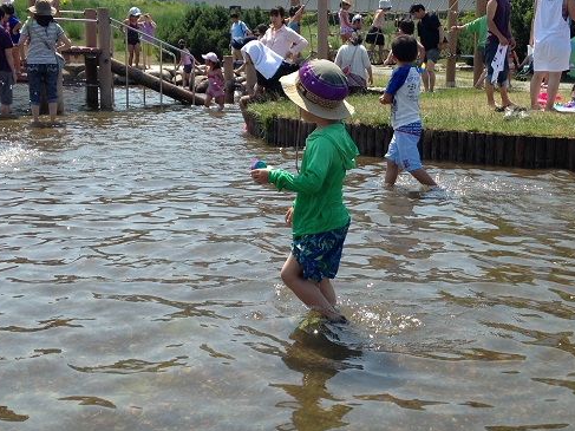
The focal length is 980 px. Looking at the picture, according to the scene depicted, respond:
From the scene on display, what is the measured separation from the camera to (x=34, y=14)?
15.9 metres

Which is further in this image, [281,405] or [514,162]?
[514,162]

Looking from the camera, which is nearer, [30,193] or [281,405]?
[281,405]

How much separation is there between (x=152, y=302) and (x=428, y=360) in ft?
6.31

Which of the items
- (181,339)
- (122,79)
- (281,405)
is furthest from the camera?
(122,79)

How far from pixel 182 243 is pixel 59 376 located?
2.89 meters

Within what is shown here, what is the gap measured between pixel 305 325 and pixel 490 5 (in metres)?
8.30

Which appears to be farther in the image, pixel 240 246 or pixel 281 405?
pixel 240 246

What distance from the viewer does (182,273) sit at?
7111 millimetres

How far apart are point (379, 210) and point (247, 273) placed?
2544mm

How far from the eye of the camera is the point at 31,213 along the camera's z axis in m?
9.12

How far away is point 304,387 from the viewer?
16.6 ft

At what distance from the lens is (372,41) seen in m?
25.6

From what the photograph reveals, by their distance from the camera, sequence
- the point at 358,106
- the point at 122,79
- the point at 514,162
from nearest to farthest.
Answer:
the point at 514,162 → the point at 358,106 → the point at 122,79

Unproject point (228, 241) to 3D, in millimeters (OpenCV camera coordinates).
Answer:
(-484, 213, 8071)

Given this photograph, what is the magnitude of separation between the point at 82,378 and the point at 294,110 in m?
9.40

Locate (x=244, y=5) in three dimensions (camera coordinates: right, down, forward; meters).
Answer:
(-3.28, -16.22, 75.38)

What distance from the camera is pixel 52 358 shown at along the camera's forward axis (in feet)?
17.8

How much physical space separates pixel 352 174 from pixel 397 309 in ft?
18.0

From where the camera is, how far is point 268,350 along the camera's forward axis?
5592 millimetres

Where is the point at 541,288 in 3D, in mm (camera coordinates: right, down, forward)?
(1746, 504, 6706)

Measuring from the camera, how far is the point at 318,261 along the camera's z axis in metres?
5.81

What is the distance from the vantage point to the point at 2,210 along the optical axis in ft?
30.2
